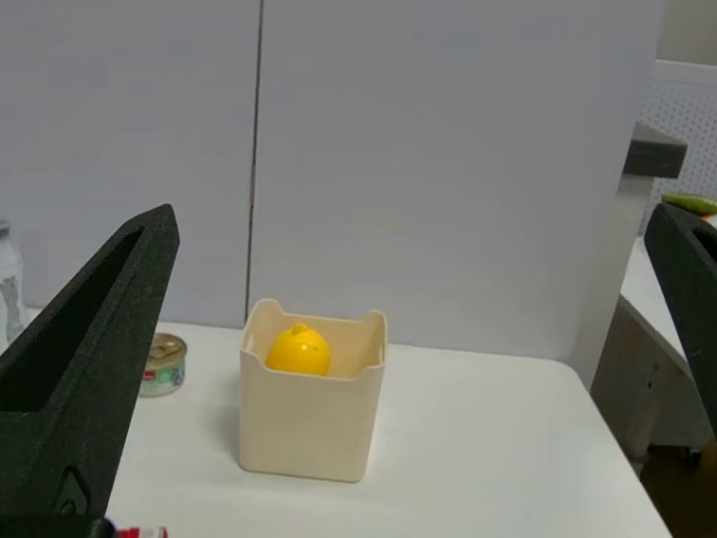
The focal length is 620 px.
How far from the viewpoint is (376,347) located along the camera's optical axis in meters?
0.564

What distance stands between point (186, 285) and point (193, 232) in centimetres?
7.1

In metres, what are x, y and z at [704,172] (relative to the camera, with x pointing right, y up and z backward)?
(0.832, 0.233, -1.469)

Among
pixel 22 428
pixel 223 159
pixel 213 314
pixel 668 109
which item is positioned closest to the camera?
pixel 22 428

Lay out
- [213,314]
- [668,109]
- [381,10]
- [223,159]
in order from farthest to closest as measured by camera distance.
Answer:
[668,109] → [213,314] → [223,159] → [381,10]

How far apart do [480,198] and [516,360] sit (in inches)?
8.54

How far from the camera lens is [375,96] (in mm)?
631

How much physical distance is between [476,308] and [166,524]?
0.422m

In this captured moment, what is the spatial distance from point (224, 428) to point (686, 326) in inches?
21.28

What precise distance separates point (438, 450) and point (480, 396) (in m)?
0.113

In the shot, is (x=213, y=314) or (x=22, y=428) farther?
(x=213, y=314)

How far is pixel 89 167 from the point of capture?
2.203ft

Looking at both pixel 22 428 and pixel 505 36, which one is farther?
pixel 505 36

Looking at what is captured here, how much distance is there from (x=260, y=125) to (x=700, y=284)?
0.591 metres

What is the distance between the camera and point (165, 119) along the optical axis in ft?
2.117

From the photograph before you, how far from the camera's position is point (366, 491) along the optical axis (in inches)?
21.19

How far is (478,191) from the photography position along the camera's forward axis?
2.223 feet

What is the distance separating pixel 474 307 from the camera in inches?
29.35

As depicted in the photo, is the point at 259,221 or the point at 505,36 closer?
the point at 505,36

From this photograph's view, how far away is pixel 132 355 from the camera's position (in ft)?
0.313

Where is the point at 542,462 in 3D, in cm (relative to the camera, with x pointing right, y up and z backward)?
(17.8, -18.7, -60.0)

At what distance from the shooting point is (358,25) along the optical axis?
599 mm

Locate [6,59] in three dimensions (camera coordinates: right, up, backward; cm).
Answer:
(-36.1, 21.5, -61.8)
